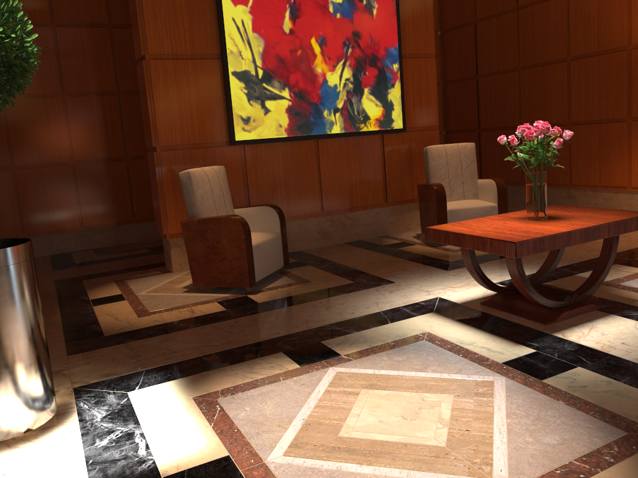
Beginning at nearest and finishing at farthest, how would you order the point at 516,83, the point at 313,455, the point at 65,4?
the point at 313,455 < the point at 65,4 < the point at 516,83

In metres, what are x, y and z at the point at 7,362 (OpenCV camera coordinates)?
(-1.27, 0.59, 2.25)

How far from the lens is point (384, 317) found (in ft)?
11.2

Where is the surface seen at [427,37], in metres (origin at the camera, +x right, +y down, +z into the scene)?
(1.20, -2.00, 6.14)

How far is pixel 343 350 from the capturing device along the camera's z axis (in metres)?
2.95

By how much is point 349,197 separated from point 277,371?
3323mm

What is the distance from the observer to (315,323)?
341 centimetres

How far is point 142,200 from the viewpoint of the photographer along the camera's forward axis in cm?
701

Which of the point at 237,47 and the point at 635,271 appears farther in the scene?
the point at 237,47

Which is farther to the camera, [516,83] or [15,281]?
[516,83]

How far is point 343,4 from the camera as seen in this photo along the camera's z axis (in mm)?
5564

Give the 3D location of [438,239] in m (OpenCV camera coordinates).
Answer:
(0.72, 0.13, 3.30)

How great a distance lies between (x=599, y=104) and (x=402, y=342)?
5.08 meters

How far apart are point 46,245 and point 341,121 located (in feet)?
12.6

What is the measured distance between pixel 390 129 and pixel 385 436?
4.30 metres

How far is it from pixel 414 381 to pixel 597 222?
1.48 m

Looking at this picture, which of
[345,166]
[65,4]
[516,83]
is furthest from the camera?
[516,83]

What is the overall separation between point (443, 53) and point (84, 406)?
7.95 m

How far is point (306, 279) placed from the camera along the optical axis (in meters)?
4.49

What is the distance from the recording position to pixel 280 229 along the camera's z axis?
15.5 ft

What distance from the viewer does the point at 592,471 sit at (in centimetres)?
177

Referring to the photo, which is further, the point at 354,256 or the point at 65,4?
the point at 65,4

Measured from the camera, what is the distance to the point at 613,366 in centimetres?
250
